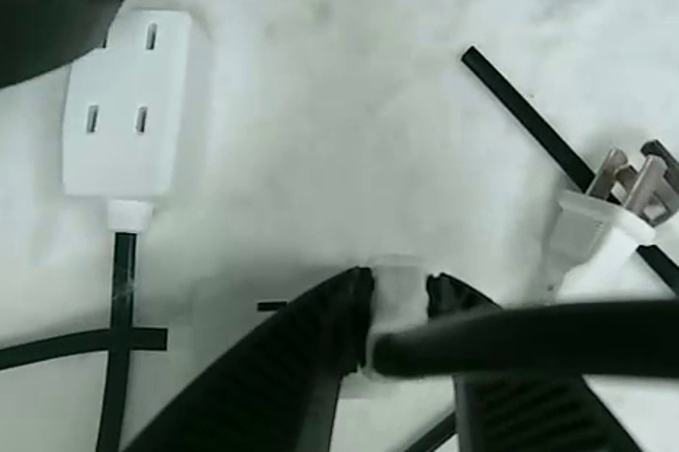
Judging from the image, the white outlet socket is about 4.8cm long.
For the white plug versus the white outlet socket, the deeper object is the white outlet socket.
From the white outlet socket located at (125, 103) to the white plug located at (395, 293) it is 8.6cm.
